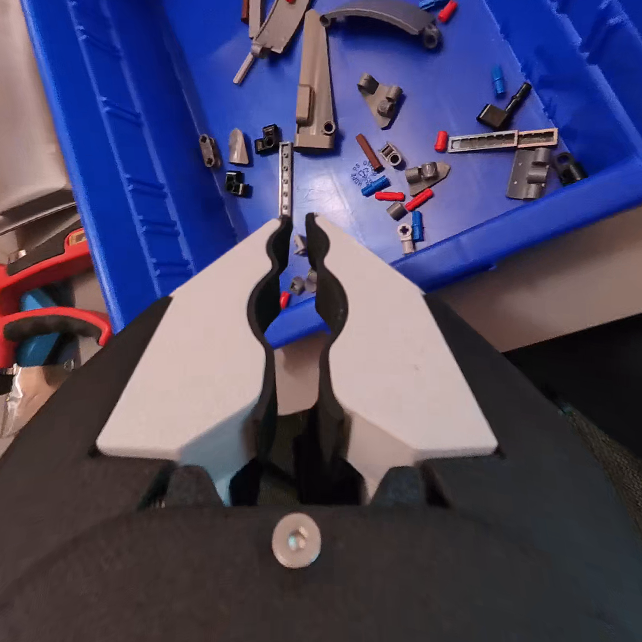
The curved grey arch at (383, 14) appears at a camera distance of 18.5 cm.
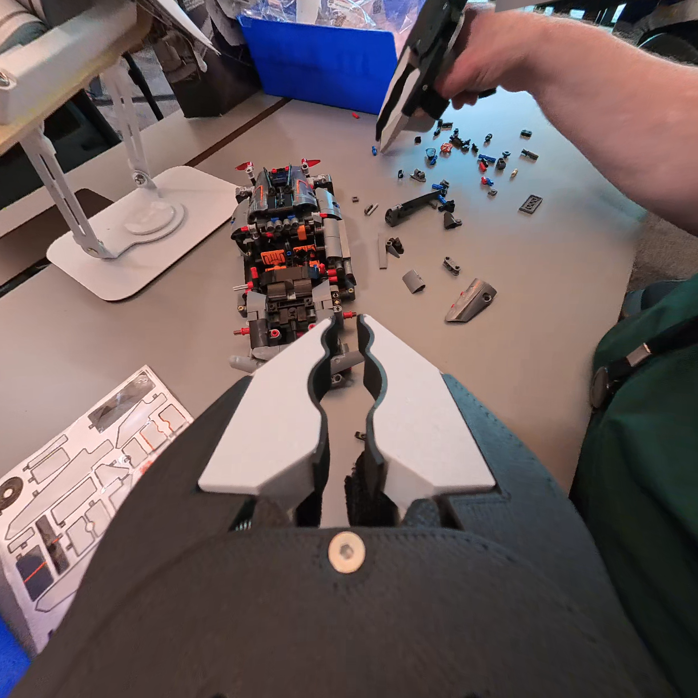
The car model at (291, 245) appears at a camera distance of 30.2 cm.
